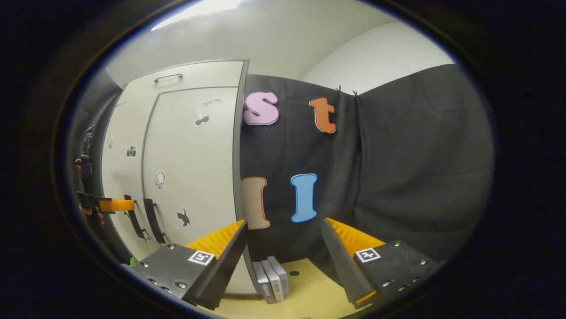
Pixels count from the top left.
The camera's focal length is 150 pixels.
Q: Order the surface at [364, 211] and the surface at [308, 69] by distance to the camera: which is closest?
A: Should be the surface at [364, 211].
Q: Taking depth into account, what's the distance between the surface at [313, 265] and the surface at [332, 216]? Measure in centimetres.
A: It's about 40.0 centimeters.
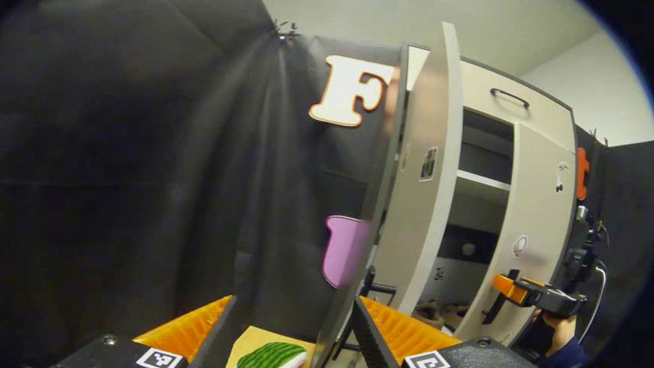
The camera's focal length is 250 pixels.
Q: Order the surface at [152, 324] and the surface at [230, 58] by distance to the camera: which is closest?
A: Should be the surface at [152, 324].
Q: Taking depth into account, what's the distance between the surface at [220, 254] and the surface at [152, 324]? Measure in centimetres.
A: It's about 34.3 centimeters.
